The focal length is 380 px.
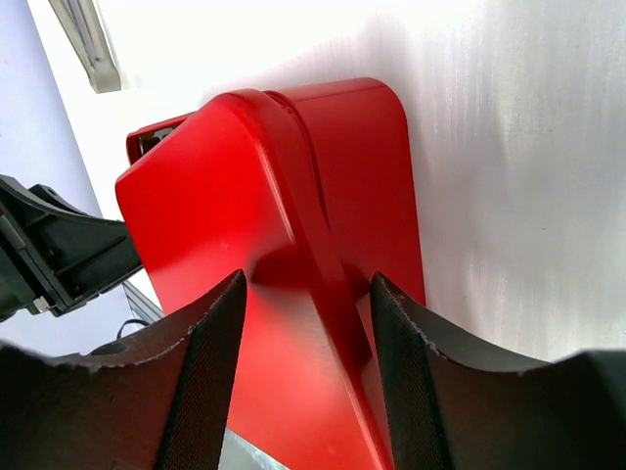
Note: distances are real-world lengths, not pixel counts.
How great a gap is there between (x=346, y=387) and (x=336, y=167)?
0.076 meters

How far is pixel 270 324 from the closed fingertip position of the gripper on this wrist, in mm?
24

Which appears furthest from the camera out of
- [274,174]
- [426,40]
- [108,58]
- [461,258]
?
[108,58]

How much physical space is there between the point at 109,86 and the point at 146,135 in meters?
0.174

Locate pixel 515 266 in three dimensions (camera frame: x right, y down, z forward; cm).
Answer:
(7.6, 1.2, 14.3)

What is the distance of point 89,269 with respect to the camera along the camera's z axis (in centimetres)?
27.0

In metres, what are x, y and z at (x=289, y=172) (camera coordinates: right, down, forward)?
(-0.008, -0.019, 0.118)

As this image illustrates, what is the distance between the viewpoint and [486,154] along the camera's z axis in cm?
13.7

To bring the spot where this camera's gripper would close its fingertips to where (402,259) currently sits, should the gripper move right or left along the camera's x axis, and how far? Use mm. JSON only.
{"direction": "right", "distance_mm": 40}

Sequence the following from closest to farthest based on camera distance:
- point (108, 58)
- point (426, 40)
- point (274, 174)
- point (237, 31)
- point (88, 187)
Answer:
point (274, 174) → point (426, 40) → point (237, 31) → point (108, 58) → point (88, 187)

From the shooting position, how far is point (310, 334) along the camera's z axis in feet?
0.447

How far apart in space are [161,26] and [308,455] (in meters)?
0.303

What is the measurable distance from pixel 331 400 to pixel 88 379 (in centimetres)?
11.4

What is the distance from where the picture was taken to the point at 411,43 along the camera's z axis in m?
0.144

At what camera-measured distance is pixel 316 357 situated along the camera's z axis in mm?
140

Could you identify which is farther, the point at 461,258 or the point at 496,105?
the point at 461,258

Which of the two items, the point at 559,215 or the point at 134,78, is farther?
the point at 134,78

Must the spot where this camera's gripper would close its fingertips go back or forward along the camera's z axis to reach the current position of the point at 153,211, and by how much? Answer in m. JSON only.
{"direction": "forward", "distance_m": 0.056}

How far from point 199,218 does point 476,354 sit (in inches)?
4.99

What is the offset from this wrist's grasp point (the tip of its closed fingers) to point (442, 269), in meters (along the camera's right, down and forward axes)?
(0.059, -0.002, 0.020)

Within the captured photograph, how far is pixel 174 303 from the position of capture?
0.771 ft

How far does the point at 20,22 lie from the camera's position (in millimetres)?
590

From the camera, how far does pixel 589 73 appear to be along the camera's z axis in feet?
0.354

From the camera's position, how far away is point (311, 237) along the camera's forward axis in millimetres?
121

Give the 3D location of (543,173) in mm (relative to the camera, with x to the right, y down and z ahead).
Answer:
(76, -20, 126)

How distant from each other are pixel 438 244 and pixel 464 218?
0.018 metres

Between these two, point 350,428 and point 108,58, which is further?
point 108,58
